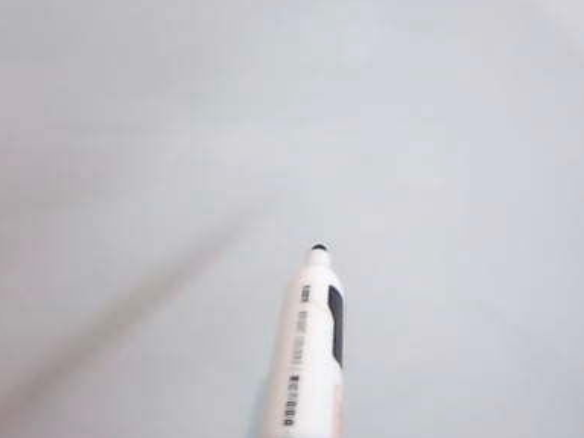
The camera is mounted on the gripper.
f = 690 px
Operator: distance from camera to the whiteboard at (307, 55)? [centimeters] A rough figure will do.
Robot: 24 cm
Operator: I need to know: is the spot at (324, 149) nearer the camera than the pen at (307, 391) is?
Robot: No
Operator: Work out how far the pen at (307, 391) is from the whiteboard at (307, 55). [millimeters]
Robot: 153 mm
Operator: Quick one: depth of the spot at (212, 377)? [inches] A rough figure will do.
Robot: 13 in
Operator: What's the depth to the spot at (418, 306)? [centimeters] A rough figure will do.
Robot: 28 cm
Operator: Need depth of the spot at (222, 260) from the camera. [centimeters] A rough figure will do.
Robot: 29 cm
